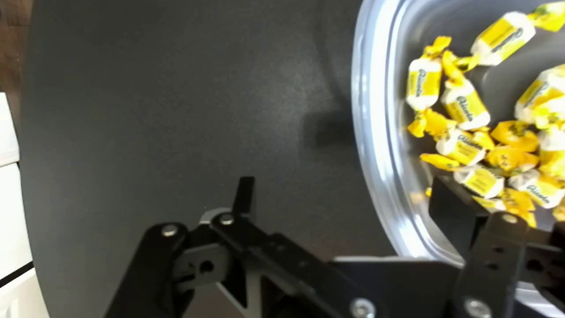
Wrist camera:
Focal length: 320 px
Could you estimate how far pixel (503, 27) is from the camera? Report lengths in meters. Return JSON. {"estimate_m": 0.159}
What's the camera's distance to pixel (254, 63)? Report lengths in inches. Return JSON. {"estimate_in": 8.6}
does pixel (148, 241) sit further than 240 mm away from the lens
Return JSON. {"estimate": false}
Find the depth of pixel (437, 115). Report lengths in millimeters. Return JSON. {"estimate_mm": 182}
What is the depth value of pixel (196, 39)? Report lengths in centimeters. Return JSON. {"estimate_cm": 22.6}
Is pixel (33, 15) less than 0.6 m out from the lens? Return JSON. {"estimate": true}
